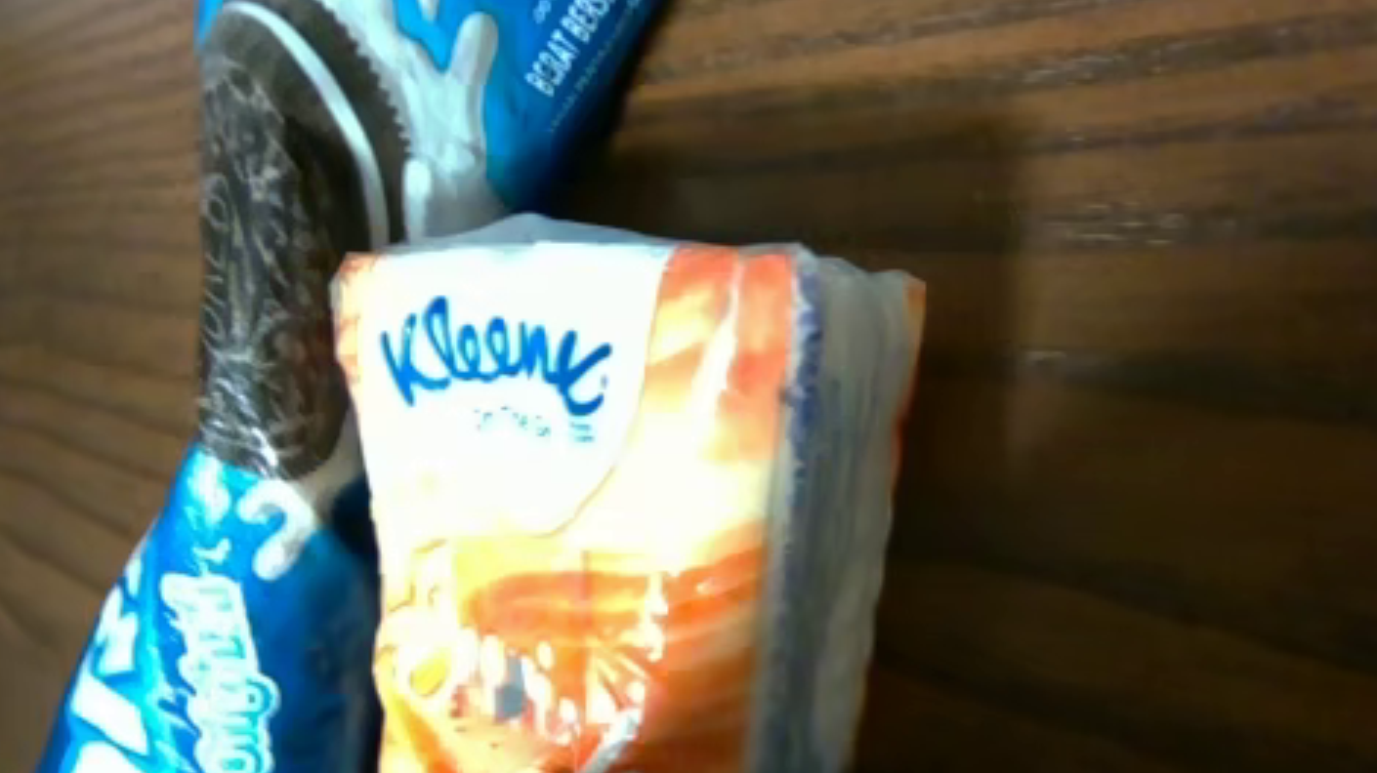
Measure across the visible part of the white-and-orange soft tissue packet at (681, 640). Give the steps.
Physical size ≈ 4.6 cm
Edges: (383, 610), (866, 660)
Apparent size = √((866 - 383)² + (660 - 610)²) = 486 px
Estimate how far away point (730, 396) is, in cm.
7.0
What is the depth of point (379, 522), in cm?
9.0
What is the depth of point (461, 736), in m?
0.087
